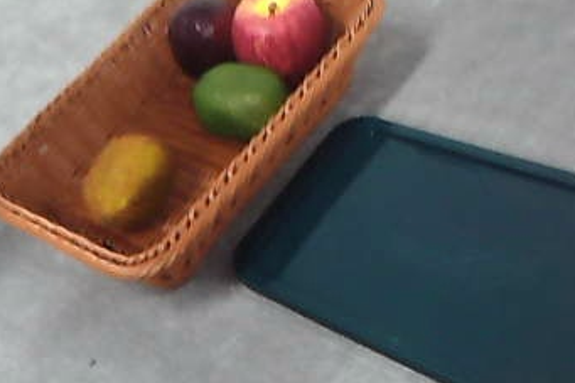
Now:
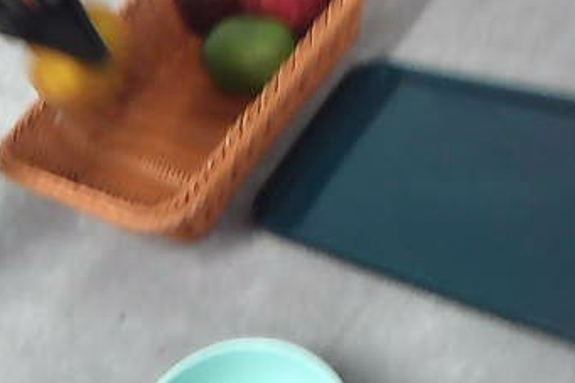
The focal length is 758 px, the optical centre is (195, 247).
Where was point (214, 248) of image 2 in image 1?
[191, 298]
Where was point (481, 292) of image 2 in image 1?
[456, 368]
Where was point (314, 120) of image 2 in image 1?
[299, 173]
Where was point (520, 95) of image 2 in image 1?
[506, 165]
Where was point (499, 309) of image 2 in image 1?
out of view
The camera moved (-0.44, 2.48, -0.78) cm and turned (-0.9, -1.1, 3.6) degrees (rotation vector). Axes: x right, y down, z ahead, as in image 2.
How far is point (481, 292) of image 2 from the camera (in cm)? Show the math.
In image 1: (456, 368)
Lens distortion: small
With the camera's turn undone = (456, 368) rotated by (0.9, 1.1, -3.6) degrees = (479, 339)
Disparity in y = 339 - 292 = 47 px
Pixels from centre = 339 - 247 = 92 px
Depth = (focal length * move down - pixels from centre * move ahead) / disparity = (758 * 2.48 - 92 * (-0.78)) / 47 = (1879.84 - (-71.76)) / 47 = 1951.6 / 47 = 41.5 cm
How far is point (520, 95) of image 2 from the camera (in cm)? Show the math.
In image 1: (506, 165)
Lens distortion: small
With the camera's turn undone = (506, 165) rotated by (0.9, 1.1, -3.6) degrees = (518, 132)
Disparity in y = 132 - 95 = 37 px
Pixels from centre = 132 - 247 = -115 px
Depth = (focal length * move down - pixels from centre * move ahead) / disparity = (758 * 2.48 - (-115) * (-0.78)) / 37 = (1879.84 - 89.7) / 37 = 1790.14 / 37 = 48.4 cm
